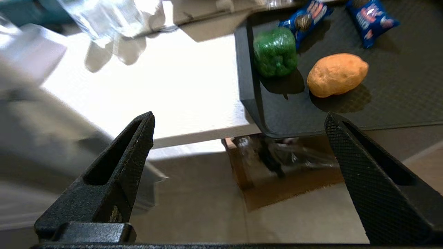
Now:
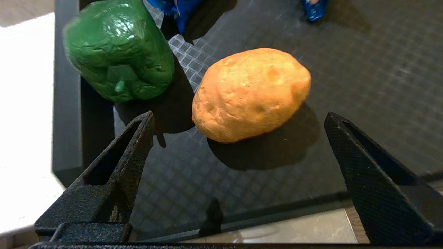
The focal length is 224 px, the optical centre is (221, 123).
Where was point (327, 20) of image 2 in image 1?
[375, 47]
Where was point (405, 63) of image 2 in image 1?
[421, 69]
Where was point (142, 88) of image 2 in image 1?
[282, 69]
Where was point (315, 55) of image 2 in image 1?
[368, 63]
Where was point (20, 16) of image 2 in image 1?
[204, 38]
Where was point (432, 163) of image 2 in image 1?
[435, 116]
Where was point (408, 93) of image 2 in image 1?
[422, 83]
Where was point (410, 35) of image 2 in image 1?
[424, 56]
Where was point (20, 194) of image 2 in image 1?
[210, 116]
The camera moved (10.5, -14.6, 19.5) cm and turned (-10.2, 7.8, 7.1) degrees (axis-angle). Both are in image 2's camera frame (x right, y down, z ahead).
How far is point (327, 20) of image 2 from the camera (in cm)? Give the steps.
Match in image 1: (375, 47)
Lens distortion: small
Without the rotation = (375, 47) rotated by (10.2, -7.8, -7.1) degrees = (332, -10)
Parallax in y = -10 − 20 = -30 px
Pixels from centre = -10 − 123 = -133 px
Depth = (focal length × move down − pixels from centre × move ahead) / parallax = (224 × (-14.6) − (-133) × 19.5) / (-30) = (-3270.4 − (-2593.5)) / (-30) = -676.9 / (-30) = 22.6 cm
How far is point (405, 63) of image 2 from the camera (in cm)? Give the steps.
Match in image 1: (421, 69)
Lens distortion: small
Without the rotation = (421, 69) rotated by (10.2, -7.8, -7.1) degrees = (373, 10)
Parallax in y = 10 − 63 = -53 px
Pixels from centre = 10 − 123 = -113 px
Depth = (focal length × move down − pixels from centre × move ahead) / parallax = (224 × (-14.6) − (-113) × 19.5) / (-53) = (-3270.4 − (-2203.5)) / (-53) = -1066.9 / (-53) = 20.1 cm
